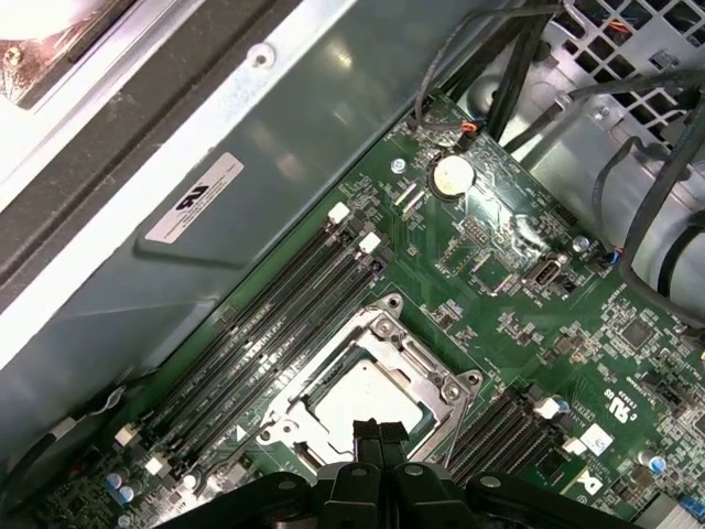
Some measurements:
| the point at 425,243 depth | 0.22 metres |
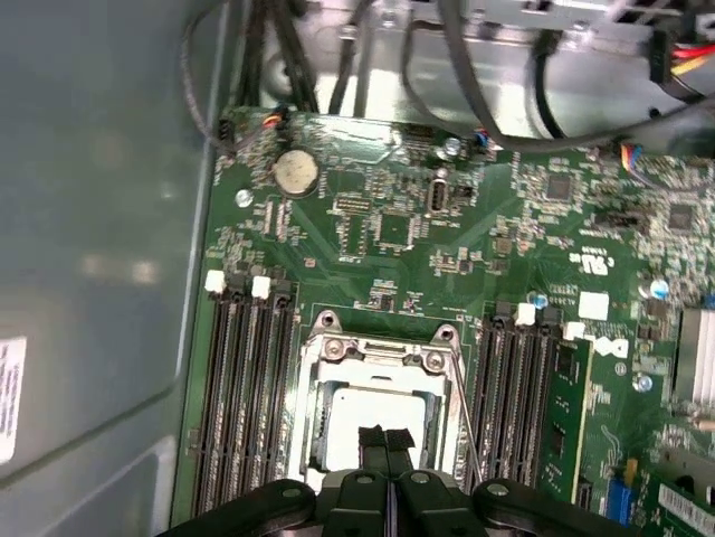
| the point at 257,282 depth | 0.19 metres |
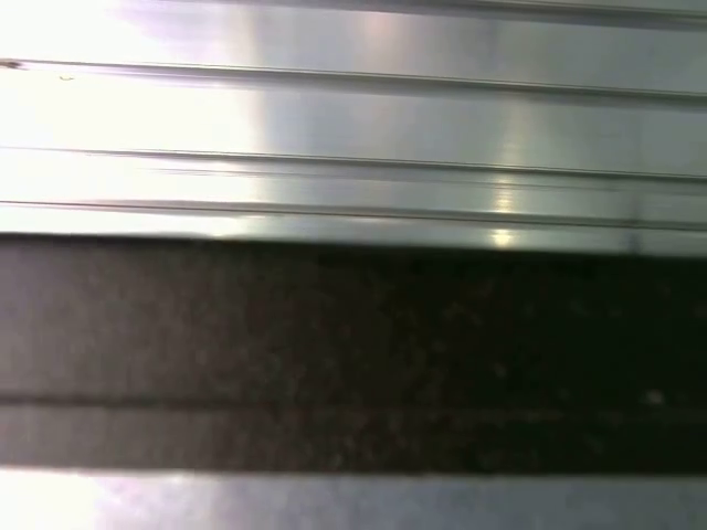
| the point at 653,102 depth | 0.20 metres |
